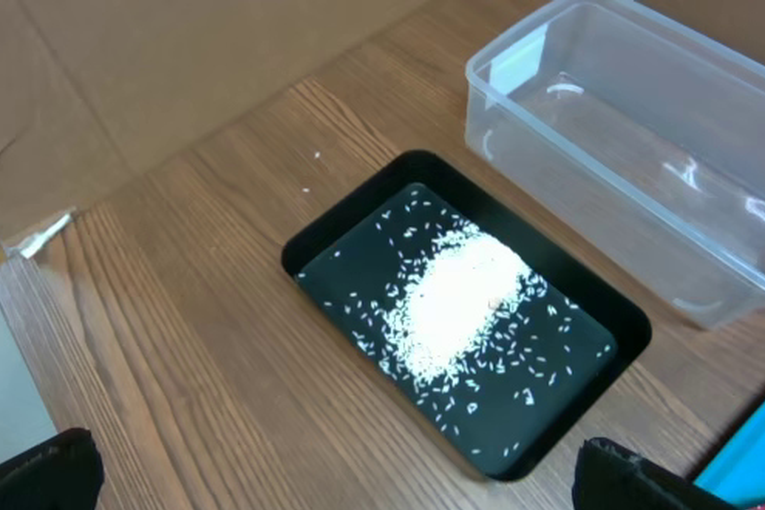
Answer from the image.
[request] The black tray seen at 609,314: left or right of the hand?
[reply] The black tray seen at 609,314 lies to the gripper's right.
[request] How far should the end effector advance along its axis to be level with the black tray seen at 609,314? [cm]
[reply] The along-axis distance from the fingertips to the black tray seen at 609,314 works out to 29.2 centimeters.
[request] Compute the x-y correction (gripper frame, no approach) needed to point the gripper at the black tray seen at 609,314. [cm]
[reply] The sideways and vertical offset from the gripper's axis to the black tray seen at 609,314 is 22.7 centimeters to the right and 13.8 centimeters down.
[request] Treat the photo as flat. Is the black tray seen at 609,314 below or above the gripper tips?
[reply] In the photo, the black tray seen at 609,314 is above the gripper tips.
